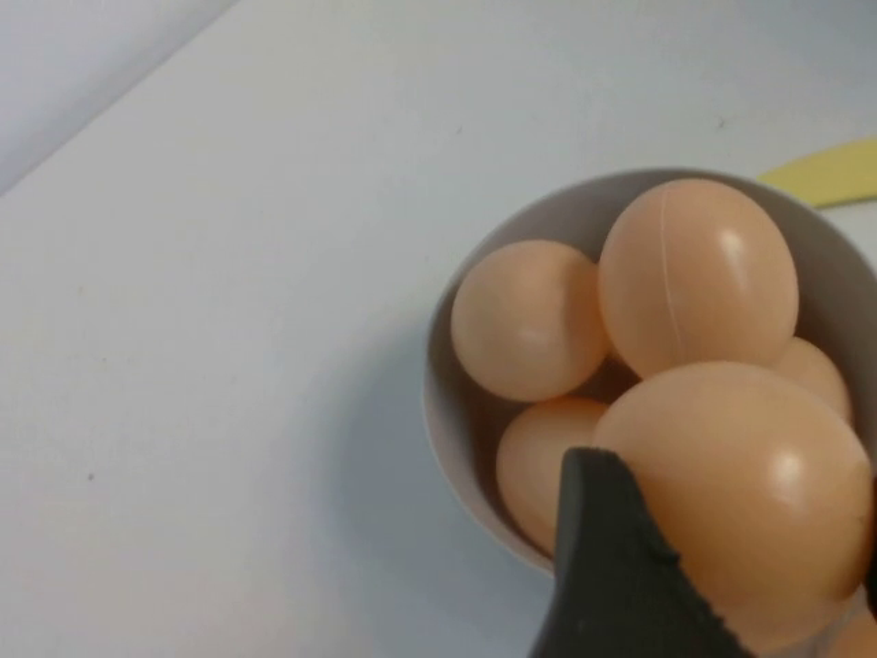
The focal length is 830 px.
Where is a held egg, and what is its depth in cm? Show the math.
Pixel: (755, 499)
Edges: (675, 370), (841, 602)
Size in the image = √((841 − 675)² + (602 − 370)²) = 285 px
Actual size ≈ 4.5 cm
Distance = focal length × actual size / size in the image = 830 × 4.5 / 285 = 13.1 cm
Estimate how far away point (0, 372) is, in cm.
33.5
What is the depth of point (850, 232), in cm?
25.7
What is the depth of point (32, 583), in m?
0.288
